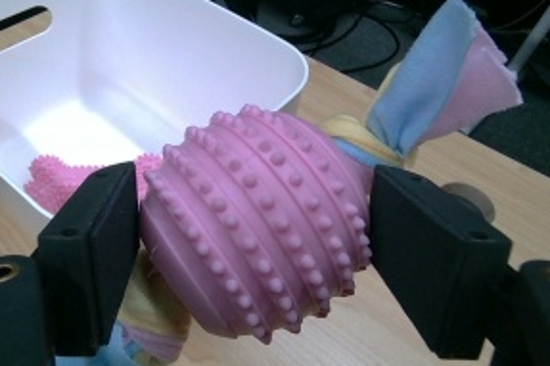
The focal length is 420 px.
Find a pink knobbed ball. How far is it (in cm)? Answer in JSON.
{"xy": [257, 219], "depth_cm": 8.4}
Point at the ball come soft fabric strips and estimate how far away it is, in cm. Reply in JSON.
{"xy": [441, 75], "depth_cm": 9.2}
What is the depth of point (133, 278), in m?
0.097
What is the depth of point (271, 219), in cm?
8.3
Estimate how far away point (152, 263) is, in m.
0.100
